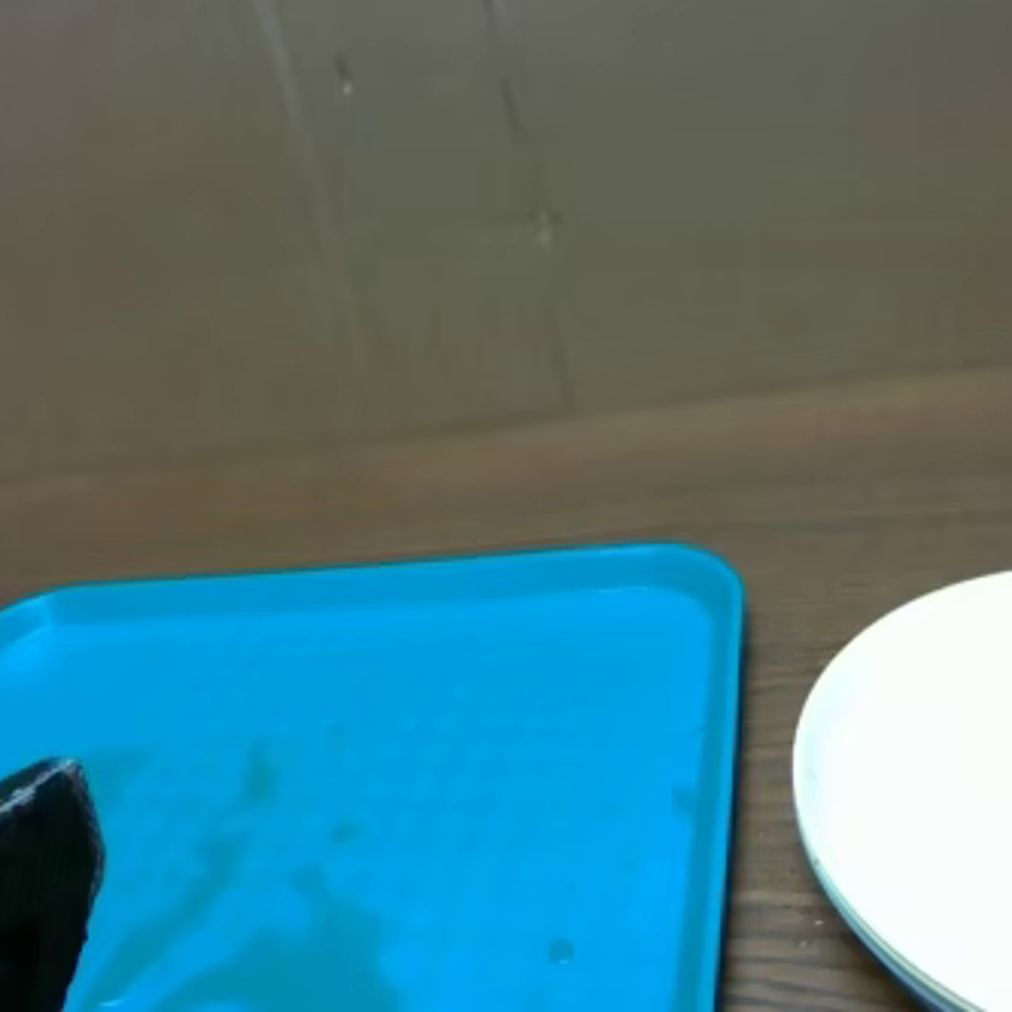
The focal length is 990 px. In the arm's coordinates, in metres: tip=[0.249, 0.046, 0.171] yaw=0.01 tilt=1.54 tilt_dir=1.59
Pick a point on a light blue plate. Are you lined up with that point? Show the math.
Light blue plate: pixel (408, 749)
Going straight down, the gripper lands: below the picture
Gap right in the picture ~ -0.105 m
Gap up in the picture ~ 0.225 m
Picture right, in the arm's axes = (cos(yaw), sin(yaw)) = (cos(0.01), sin(0.01)) = (1.000, 0.010)
Picture up, in the arm's axes = (-sin(yaw), cos(yaw)) = (-0.010, 1.000)
Move = gap right * picture right + gap up * picture up = -0.105 * (1.000, 0.010) + 0.225 * (-0.010, 1.000) = (-0.107, 0.224) m
Goal = tip + move = (0.249, 0.046) + (-0.107, 0.224) = (0.142, 0.270) m
Distance to move = sqrt((-0.107)**2 + 0.224**2) = 0.248 m
Lined up (within 0.02 m)? 0.248 >= 0.02, so no
